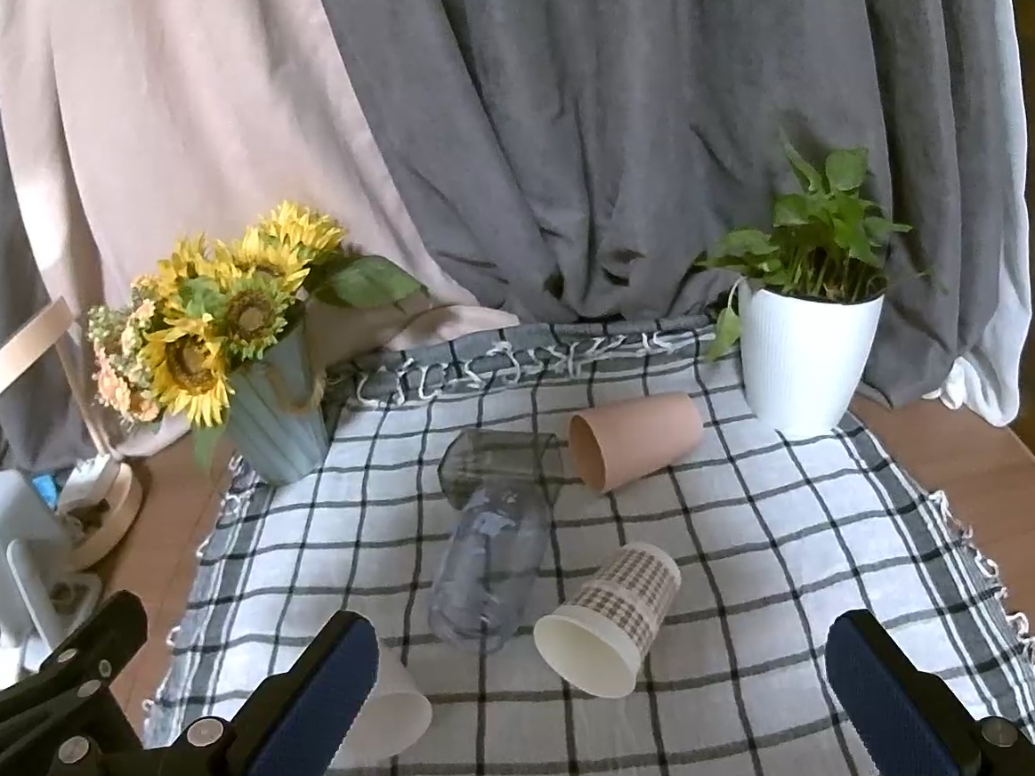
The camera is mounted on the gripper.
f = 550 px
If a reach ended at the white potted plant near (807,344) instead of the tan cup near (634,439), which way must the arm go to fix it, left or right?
left

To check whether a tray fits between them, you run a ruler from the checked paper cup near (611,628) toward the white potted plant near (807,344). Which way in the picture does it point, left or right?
right

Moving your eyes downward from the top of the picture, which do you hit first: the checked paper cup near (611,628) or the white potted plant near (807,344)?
the white potted plant

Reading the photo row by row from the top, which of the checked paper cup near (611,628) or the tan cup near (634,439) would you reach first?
the tan cup

